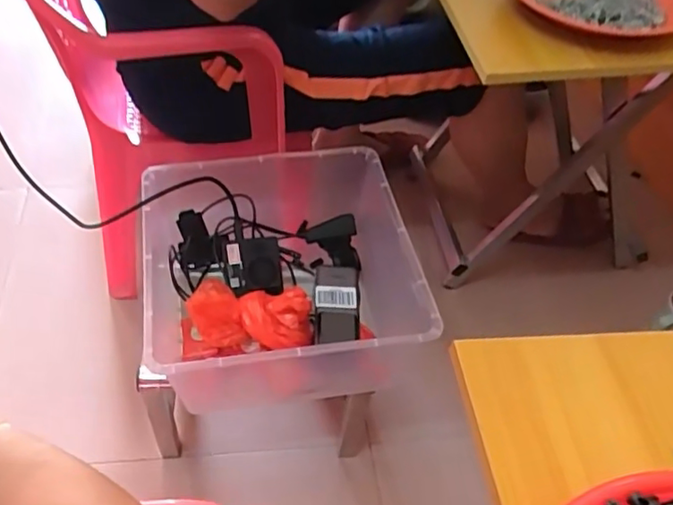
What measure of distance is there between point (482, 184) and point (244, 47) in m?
0.701

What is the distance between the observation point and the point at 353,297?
0.770m

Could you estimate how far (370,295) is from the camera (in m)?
0.907

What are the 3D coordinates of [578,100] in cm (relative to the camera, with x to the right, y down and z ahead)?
(46.0, -29.1, 123.9)

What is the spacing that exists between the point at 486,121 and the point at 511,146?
0.074 m

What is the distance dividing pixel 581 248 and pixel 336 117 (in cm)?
63.1

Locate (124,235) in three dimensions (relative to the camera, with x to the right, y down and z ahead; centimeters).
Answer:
(-34.2, -2.7, 94.8)

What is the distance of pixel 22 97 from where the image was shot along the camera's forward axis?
4.185 ft

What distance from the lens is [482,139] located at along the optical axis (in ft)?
4.141

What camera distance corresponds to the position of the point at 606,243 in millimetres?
1220

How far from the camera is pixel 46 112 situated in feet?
3.939

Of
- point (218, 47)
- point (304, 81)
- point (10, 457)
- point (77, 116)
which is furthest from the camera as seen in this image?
point (77, 116)

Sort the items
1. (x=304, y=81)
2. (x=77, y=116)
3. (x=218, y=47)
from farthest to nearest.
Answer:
(x=77, y=116) → (x=304, y=81) → (x=218, y=47)

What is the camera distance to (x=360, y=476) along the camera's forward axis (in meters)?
0.901

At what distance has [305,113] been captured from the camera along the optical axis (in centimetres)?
84.3

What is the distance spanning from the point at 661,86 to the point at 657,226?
404 millimetres

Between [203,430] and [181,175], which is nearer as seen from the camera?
[181,175]

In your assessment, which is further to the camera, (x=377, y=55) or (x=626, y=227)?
(x=626, y=227)

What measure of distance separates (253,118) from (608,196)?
2.387ft

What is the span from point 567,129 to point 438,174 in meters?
0.267

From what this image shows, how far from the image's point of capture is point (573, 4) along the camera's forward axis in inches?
27.37

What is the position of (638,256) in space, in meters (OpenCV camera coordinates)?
(0.553, 0.009, 1.190)
